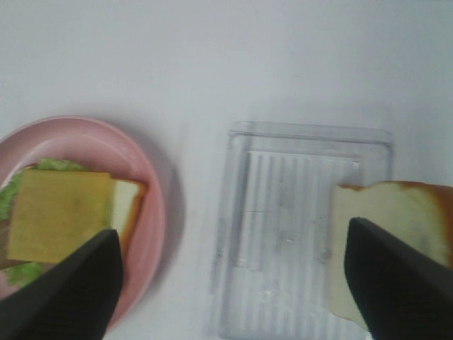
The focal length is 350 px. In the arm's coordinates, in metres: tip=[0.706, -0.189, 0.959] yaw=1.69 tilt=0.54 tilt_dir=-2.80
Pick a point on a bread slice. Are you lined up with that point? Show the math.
Bread slice: pixel (414, 210)
Going straight down, the gripper lands at: (250, 226)
Gap right in the image ≈ 0.101 m
Gap up in the image ≈ 0.015 m
Image right, in the arm's axes = (cos(yaw), sin(yaw)) = (cos(1.69), sin(1.69)) = (-0.119, 0.993)
Image up, in the arm's axes = (-sin(yaw), cos(yaw)) = (-0.993, -0.119)
Move = gap right × image right + gap up × image up = 0.101 × (-0.119, 0.993) + 0.015 × (-0.993, -0.119) = (-0.027, 0.099) m
Target = tip + move = (0.706, -0.189) + (-0.027, 0.099) = (0.679, -0.090) m
Length of the move = √((-0.027)² + 0.099²) = 0.103 m
Lined up (within 0.02 m)? 0.103 ≥ 0.02, so no
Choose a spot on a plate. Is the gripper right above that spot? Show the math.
Plate: pixel (87, 141)
Going straight down, the gripper lands at: (250, 226)
Gap right in the image ≈ -0.160 m
Gap up in the image ≈ 0.082 m
Image right, in the arm's axes = (cos(yaw), sin(yaw)) = (cos(1.69), sin(1.69)) = (-0.119, 0.993)
Image up, in the arm's axes = (-sin(yaw), cos(yaw)) = (-0.993, -0.119)
Move = gap right × image right + gap up × image up = -0.160 × (-0.119, 0.993) + 0.082 × (-0.993, -0.119) = (-0.062, -0.169) m
Target = tip + move = (0.706, -0.189) + (-0.062, -0.169) = (0.644, -0.358) m
Length of the move = √((-0.062)² + (-0.169)²) = 0.180 m
Lined up (within 0.02 m)? 0.180 ≥ 0.02, so no
